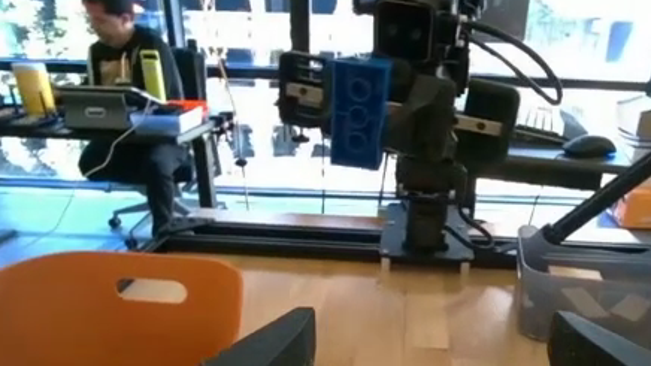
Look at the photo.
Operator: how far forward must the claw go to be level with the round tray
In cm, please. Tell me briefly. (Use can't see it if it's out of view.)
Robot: can't see it
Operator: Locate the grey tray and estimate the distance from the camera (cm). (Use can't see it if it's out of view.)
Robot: (624, 298), 46.7 cm
